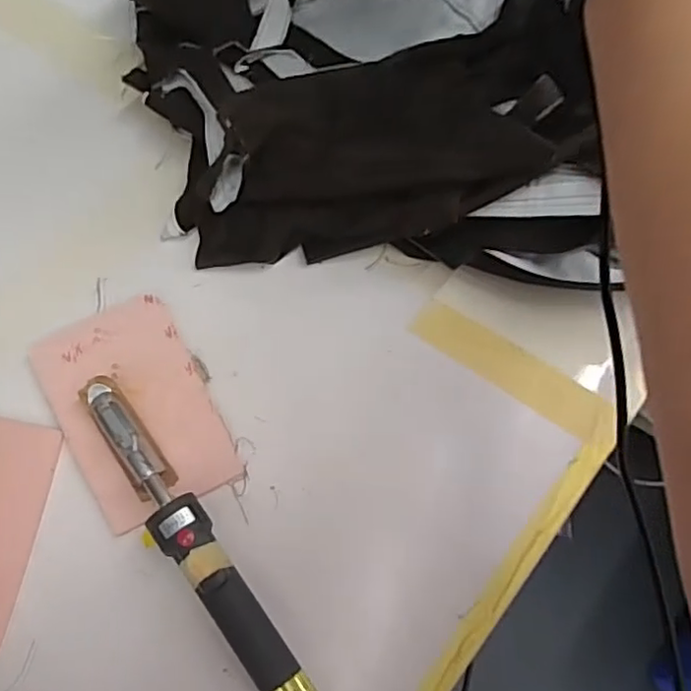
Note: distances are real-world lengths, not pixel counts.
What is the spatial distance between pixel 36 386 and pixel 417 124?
0.354m

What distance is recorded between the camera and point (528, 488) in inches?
18.07

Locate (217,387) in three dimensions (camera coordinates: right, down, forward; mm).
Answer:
(-102, 34, 463)

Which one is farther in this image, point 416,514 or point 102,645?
point 416,514

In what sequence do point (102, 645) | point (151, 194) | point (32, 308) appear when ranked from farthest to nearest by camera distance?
point (151, 194)
point (32, 308)
point (102, 645)

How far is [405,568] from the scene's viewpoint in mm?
419

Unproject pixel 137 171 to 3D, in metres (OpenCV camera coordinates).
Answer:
(-0.199, -0.160, 0.573)

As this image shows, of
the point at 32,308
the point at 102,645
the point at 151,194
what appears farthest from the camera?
the point at 151,194

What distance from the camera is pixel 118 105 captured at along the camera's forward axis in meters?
0.614

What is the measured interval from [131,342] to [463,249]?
0.278 m

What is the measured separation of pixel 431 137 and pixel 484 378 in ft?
0.612

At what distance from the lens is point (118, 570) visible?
38.2 cm

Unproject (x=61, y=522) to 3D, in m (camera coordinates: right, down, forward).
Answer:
(-0.205, 0.128, 0.395)

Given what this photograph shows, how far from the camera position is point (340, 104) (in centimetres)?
49.7

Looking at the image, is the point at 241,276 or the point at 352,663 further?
the point at 241,276

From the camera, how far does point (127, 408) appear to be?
0.424 m

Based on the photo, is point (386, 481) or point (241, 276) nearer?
point (386, 481)

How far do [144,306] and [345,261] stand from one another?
0.175m

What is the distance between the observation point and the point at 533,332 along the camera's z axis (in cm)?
52.2

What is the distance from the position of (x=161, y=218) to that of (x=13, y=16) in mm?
362

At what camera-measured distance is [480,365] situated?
1.663 feet

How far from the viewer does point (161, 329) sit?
0.478m

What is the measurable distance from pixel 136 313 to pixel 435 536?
0.291 metres
